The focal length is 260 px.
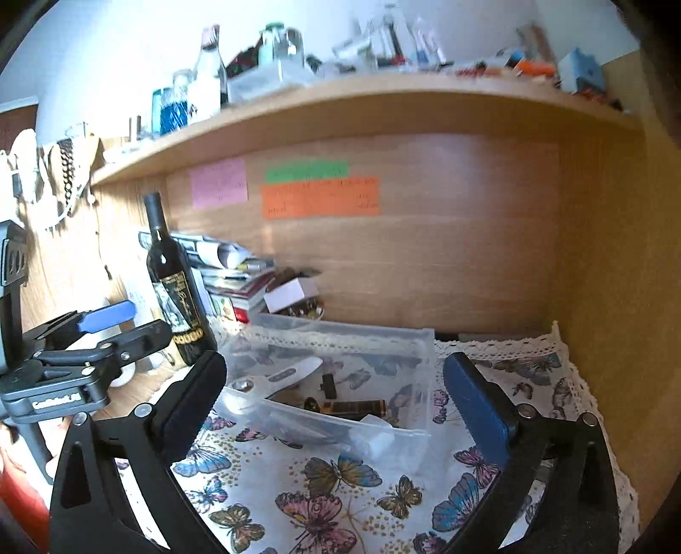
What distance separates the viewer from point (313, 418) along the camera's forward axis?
0.692 ft

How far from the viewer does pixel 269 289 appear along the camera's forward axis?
0.414m

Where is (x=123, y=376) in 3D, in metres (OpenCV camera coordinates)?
(-0.375, 0.166, 0.333)

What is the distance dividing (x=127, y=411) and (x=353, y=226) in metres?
0.481

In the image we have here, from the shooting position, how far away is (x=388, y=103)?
0.606 feet

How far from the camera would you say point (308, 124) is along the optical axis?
253mm

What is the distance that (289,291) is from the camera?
418 mm

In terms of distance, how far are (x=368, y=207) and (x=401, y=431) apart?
32.3cm

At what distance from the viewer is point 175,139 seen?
0.694ft

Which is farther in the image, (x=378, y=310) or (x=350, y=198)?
(x=378, y=310)

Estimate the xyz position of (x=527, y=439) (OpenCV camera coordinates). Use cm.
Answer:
(5.5, 4.4, 5.0)

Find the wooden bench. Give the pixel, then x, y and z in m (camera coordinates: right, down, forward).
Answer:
(141, 390), at (-0.325, 0.180, 0.327)

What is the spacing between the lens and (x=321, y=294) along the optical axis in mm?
485

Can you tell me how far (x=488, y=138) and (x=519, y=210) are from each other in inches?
4.79

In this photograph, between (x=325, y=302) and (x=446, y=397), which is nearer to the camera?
(x=446, y=397)

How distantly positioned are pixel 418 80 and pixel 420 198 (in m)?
0.242

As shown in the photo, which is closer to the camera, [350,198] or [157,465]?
[157,465]

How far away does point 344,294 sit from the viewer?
0.472 metres
